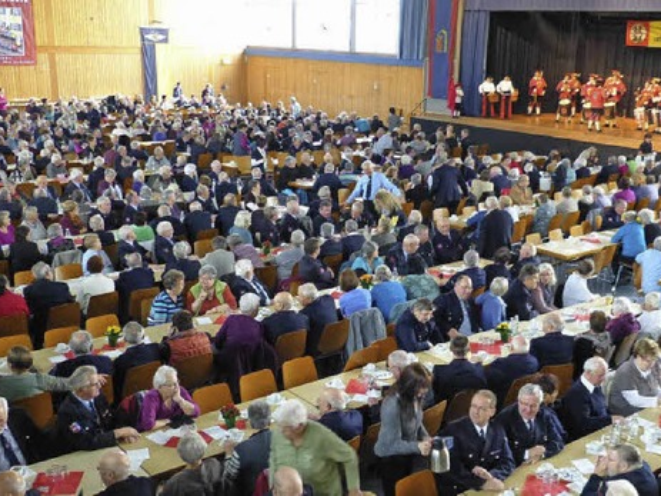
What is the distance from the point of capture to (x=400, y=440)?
5.72 m

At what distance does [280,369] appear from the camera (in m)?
8.22

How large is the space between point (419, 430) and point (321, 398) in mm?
843

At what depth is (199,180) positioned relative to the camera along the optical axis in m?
15.7

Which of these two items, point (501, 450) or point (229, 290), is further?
point (229, 290)

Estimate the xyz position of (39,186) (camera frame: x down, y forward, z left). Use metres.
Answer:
(-1.04, 13.75, 4.93)

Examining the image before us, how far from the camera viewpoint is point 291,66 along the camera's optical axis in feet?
112

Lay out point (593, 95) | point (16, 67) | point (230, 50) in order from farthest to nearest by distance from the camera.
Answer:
point (230, 50) > point (16, 67) > point (593, 95)

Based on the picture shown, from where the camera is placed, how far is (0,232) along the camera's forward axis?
36.6ft

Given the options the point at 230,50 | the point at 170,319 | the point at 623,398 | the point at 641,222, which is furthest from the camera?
the point at 230,50

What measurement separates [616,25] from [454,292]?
21.0 metres

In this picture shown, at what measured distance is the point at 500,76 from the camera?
2617 cm

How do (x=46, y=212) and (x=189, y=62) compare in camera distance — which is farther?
(x=189, y=62)

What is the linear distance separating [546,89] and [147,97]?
1639 cm

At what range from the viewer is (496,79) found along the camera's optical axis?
85.7ft

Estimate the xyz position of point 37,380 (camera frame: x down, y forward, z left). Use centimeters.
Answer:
(107, 656, 236)

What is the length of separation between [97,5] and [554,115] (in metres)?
18.1

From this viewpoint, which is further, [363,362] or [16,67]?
[16,67]

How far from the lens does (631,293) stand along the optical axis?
38.9ft

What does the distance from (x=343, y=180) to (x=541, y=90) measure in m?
12.6

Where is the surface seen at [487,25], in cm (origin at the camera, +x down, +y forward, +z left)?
(-706, 2512, -498)

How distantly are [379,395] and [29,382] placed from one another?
2846mm

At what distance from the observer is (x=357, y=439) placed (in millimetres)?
5720
